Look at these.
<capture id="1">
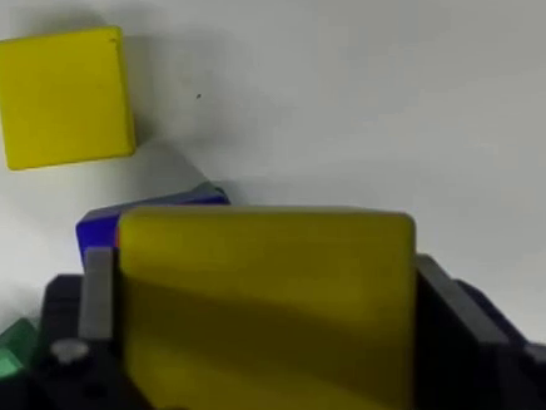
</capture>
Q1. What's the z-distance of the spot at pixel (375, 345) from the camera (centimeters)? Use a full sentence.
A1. In this image, the depth of the spot at pixel (375, 345) is roughly 15.9 cm.

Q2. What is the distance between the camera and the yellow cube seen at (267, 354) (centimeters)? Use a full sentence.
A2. The photo places the yellow cube seen at (267, 354) at a depth of 15.7 cm.

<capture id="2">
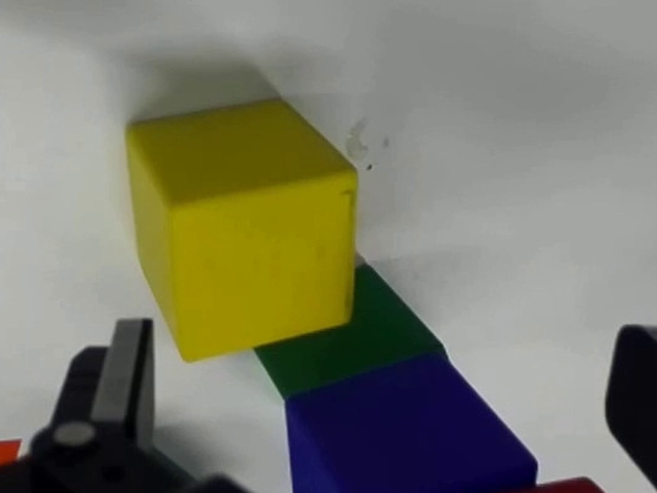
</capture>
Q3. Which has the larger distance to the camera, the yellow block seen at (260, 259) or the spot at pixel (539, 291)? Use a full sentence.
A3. Looking at the yellow block seen at (260, 259) and the spot at pixel (539, 291), the one further back is the spot at pixel (539, 291).

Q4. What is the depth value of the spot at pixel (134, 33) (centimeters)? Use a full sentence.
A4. The range from the camera to the spot at pixel (134, 33) is 22.0 cm.

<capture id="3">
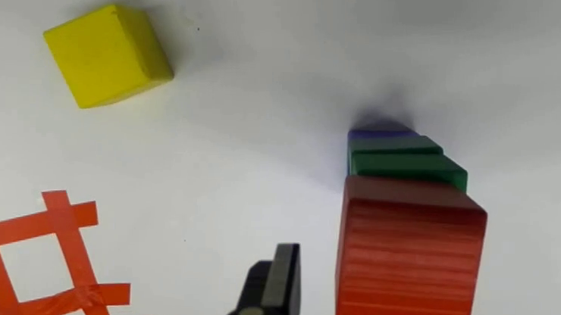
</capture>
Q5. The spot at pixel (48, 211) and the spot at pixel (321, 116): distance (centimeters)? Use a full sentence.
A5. In the real scene, the spot at pixel (48, 211) and the spot at pixel (321, 116) are separated by 21.6 cm, point to point.

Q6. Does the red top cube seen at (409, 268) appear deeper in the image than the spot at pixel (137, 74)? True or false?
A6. false

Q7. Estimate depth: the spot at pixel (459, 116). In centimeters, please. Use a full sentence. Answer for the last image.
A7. The spot at pixel (459, 116) lies at roughly 36.5 cm from the camera.

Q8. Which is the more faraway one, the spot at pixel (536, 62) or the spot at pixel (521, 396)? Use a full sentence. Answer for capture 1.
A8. When the spot at pixel (536, 62) and the spot at pixel (521, 396) are compared by camera distance, the farther is the spot at pixel (536, 62).

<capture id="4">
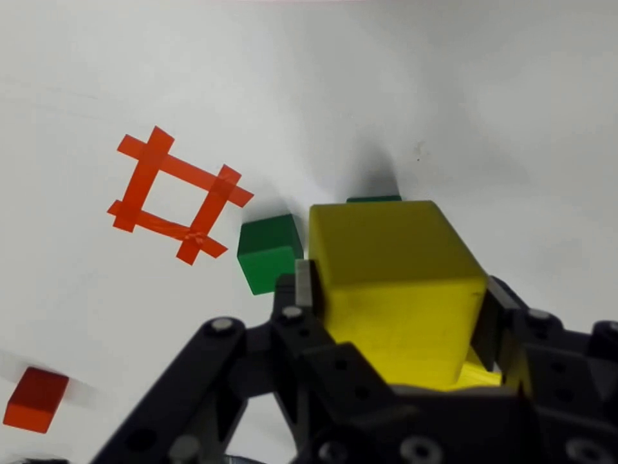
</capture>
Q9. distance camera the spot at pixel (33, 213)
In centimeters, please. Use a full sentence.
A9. Measured from the camera, the spot at pixel (33, 213) is 40.0 cm away.

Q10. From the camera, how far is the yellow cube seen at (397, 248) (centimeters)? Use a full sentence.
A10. The z-distance from the camera to the yellow cube seen at (397, 248) is 15.3 cm.

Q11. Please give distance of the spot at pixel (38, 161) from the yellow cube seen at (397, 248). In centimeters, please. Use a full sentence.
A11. A straight line from the spot at pixel (38, 161) to the yellow cube seen at (397, 248) would be 34.6 cm long.

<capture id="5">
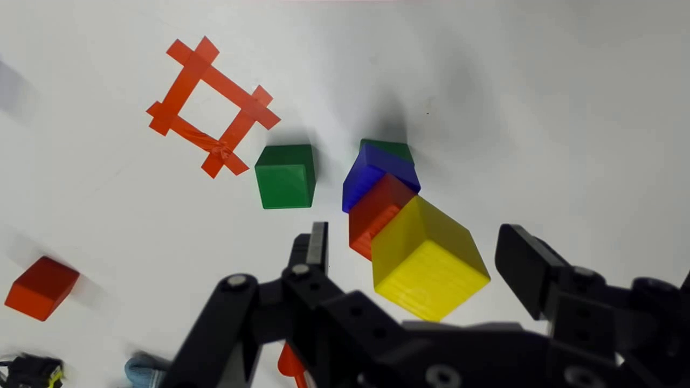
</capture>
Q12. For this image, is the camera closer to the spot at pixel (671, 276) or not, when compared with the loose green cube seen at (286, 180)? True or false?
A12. false

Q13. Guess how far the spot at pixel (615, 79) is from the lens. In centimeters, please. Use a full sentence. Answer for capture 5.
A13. The depth at the spot at pixel (615, 79) is 34.6 cm.

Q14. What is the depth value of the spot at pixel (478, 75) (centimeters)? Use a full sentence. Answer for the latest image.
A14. The photo places the spot at pixel (478, 75) at a depth of 34.8 cm.

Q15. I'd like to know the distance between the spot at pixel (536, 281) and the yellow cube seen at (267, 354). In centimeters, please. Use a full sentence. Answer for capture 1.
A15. The spot at pixel (536, 281) and the yellow cube seen at (267, 354) are 26.3 cm apart.

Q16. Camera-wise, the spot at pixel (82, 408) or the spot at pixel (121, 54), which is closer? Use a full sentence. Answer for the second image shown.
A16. Checking the spot at pixel (82, 408) against the spot at pixel (121, 54), the one with less depth is the spot at pixel (82, 408).

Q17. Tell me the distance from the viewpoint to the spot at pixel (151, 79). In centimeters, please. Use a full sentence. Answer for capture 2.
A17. The estimated depth of the spot at pixel (151, 79) from the camera is 22.9 cm.

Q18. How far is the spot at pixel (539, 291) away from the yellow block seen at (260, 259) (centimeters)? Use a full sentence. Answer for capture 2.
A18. The yellow block seen at (260, 259) lies at a distance from the spot at pixel (539, 291) of about 16.2 cm.

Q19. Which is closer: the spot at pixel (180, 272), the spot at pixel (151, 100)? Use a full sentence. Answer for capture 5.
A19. From the camera's viewpoint, the closer of the spot at pixel (180, 272) and the spot at pixel (151, 100) is the spot at pixel (151, 100).

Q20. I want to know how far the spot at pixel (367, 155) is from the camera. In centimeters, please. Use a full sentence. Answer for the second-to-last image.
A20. The spot at pixel (367, 155) has a depth from the camera of 38.0 cm.

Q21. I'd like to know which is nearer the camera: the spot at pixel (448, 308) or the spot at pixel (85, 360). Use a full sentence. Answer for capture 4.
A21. The nearer to the camera, of the spot at pixel (448, 308) and the spot at pixel (85, 360), is the spot at pixel (448, 308).

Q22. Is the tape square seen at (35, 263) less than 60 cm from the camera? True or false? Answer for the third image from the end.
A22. true

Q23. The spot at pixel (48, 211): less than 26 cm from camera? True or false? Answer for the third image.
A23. false

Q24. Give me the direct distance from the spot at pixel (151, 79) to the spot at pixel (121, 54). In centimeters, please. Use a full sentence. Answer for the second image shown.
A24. The 3D distance between the spot at pixel (151, 79) and the spot at pixel (121, 54) comes to 1.1 cm.

